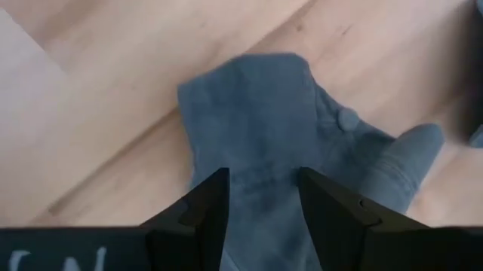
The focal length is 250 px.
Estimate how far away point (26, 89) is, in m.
0.12
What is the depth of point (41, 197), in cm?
13.7
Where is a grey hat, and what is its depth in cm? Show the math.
Position in the image: (263, 135)
Opposite edges: (193, 162), (432, 162)
Size in pixels = 432 - 193 = 239 px
Physical size ≈ 14.3 cm
Depth = focal length · physical size / size in pixels = 250 · 14.3 / 239 = 15.0 cm
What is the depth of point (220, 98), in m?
0.13
